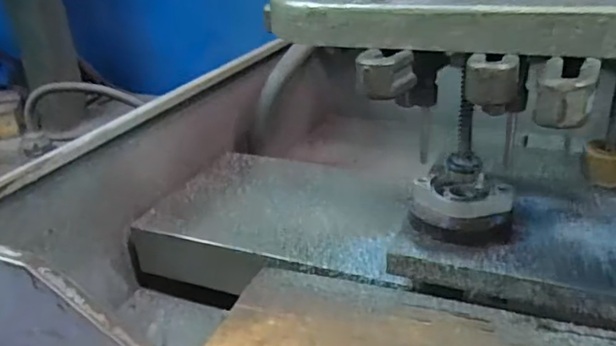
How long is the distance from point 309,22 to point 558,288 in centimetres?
31.9

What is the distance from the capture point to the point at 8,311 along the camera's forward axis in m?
0.471

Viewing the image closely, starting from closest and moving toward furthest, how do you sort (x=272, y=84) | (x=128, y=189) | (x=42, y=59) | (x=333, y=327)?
1. (x=333, y=327)
2. (x=128, y=189)
3. (x=272, y=84)
4. (x=42, y=59)

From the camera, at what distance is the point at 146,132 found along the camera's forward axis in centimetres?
78.7

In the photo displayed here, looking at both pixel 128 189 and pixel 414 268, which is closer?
pixel 414 268

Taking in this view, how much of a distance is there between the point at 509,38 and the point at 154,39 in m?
1.630

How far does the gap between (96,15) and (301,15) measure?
1.586 metres

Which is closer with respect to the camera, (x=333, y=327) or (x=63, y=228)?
(x=333, y=327)

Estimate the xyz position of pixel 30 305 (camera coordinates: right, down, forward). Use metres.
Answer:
(-0.228, 0.109, 0.444)

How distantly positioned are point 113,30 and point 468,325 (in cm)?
163.4

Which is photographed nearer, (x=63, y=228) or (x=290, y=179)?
(x=63, y=228)

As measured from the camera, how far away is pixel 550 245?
0.523 meters

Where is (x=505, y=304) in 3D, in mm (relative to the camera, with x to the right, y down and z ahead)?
(191, 127, 520)

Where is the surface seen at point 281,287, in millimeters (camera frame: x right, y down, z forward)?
(-28, 120, 569)

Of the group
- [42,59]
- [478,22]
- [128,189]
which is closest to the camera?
[478,22]

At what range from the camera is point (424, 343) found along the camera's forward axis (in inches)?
18.61

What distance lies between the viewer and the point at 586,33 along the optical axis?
32.6 centimetres

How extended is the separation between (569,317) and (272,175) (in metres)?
0.481

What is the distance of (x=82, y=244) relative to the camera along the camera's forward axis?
2.277ft

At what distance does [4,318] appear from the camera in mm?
480

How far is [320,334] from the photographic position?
502 millimetres

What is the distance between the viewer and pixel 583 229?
547mm

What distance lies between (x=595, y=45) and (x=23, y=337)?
0.502 m
